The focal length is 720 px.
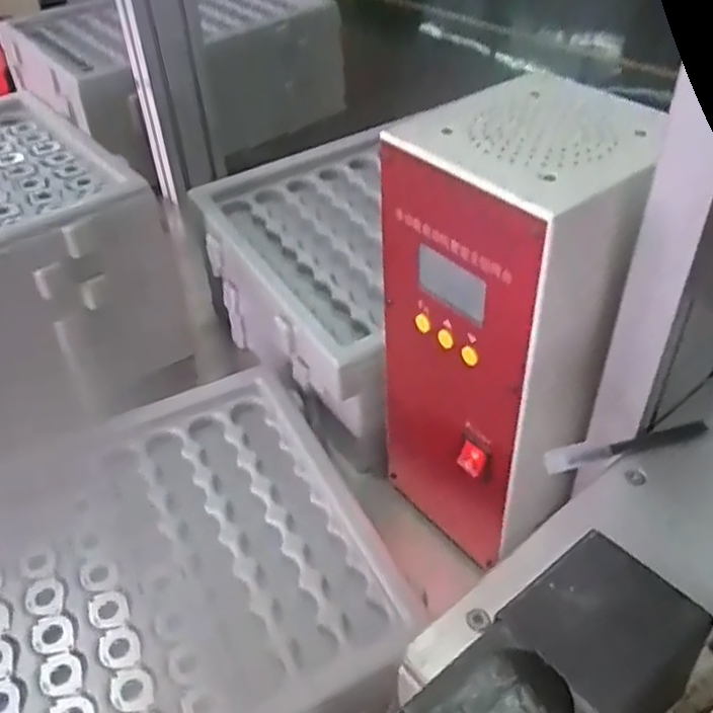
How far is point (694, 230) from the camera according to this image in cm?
32.0

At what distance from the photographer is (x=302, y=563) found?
49.6 cm

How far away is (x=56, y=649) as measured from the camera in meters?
0.454

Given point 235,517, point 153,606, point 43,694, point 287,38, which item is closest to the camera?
point 43,694

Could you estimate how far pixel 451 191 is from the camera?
364 millimetres

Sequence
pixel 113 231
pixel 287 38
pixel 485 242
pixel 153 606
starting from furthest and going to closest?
pixel 287 38, pixel 113 231, pixel 153 606, pixel 485 242

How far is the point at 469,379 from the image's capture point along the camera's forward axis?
43.0 cm

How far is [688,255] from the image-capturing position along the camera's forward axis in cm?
32.9

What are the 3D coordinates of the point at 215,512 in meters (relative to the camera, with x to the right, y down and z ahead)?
(-0.104, 0.116, 0.535)

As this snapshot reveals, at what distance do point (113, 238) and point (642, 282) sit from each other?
17.10 inches

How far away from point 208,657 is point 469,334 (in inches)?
10.03

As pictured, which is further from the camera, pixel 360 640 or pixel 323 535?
pixel 323 535

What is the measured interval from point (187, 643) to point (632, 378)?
312 mm

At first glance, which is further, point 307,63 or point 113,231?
point 307,63

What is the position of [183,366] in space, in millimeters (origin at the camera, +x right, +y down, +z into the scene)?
(-175, 10, 733)

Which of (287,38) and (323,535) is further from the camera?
(287,38)

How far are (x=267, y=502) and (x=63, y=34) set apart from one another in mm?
842

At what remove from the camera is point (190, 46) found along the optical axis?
98.9 cm

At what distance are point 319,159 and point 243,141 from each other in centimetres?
49.7

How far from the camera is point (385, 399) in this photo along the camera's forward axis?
0.540m

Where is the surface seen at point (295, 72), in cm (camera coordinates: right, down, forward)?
(-9.8, -45.2, 115.4)

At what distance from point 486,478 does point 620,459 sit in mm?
90

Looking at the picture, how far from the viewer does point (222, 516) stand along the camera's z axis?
533 mm
